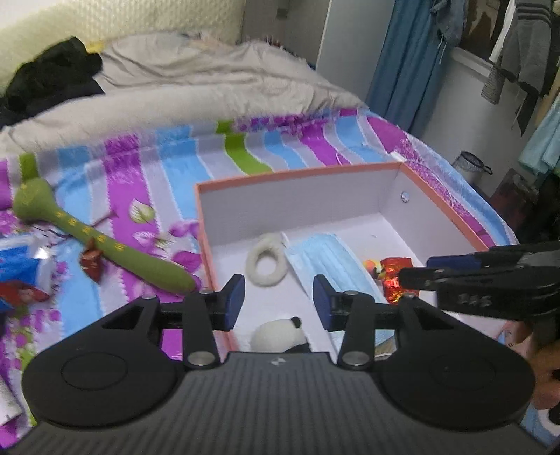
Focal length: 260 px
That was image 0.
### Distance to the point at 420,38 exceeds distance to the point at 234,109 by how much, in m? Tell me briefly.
Approximately 0.93 m.

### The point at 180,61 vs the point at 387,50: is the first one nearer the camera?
yes

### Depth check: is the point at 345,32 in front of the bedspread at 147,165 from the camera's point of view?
no

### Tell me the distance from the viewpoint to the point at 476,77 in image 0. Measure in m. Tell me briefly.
I'd say 1.39 m.

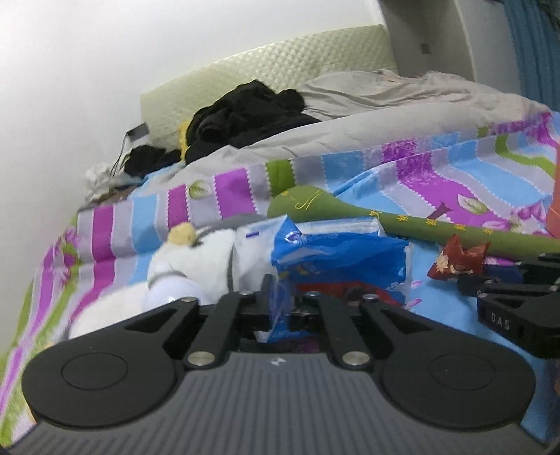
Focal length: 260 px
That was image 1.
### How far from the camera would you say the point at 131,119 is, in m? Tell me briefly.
It's 1.59 m away.

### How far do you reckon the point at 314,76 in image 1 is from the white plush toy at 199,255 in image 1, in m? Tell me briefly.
Around 1.70 m, point to point.

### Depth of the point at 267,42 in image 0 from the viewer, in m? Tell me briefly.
Its depth is about 1.71 m.

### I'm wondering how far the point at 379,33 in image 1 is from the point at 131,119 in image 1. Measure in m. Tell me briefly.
roughly 1.93 m

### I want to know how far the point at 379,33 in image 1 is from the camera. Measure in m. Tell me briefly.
It's roughly 1.47 m from the lens.

